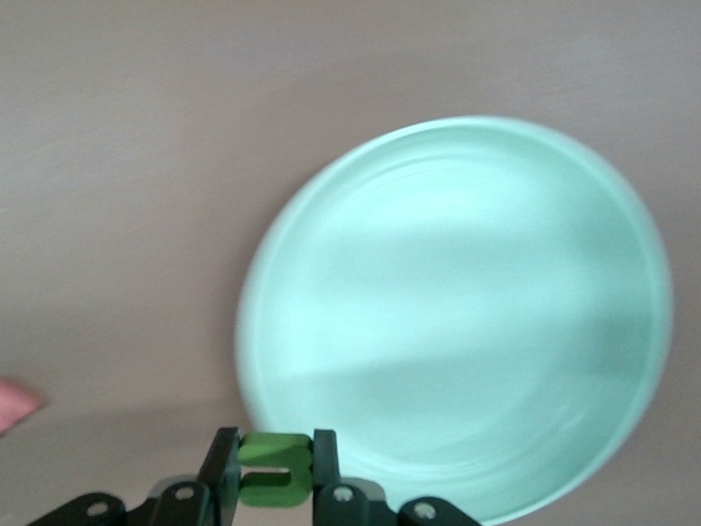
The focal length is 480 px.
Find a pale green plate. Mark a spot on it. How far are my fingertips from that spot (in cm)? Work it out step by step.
Where the fingertips would meet: pixel (278, 459), depth ≈ 16.4 cm
Pale green plate: pixel (458, 297), depth ≈ 24.1 cm
Forward = object depth − fingertip depth = 24.1 − 16.4 = 7.7 cm
Right of the fingertips ≈ 8.5 cm
Down from the fingertips ≈ -5.3 cm
Total distance = √(forward² + right² + down²) = √(7.7² + 8.5² + (-5.3)²) = 12.6 cm
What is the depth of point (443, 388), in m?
0.249
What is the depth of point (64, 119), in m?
0.220
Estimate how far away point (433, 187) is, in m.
0.229
